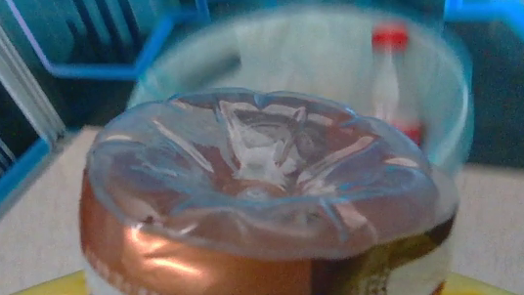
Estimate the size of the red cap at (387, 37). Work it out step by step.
Actual size ≈ 3.2 cm
Edges: (372, 37), (408, 37)
Apparent size = 408 - 372 = 36 px
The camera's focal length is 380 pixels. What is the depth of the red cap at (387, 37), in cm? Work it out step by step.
Depth = focal length × actual size / apparent size = 380 × 3.2 / 36 = 33.8 cm
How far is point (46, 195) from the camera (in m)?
0.696
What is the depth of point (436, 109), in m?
0.285
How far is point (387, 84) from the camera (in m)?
0.359
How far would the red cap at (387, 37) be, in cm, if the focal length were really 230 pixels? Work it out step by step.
Depth = focal length × actual size / apparent size = 230 × 3.2 / 36 = 20.4 cm
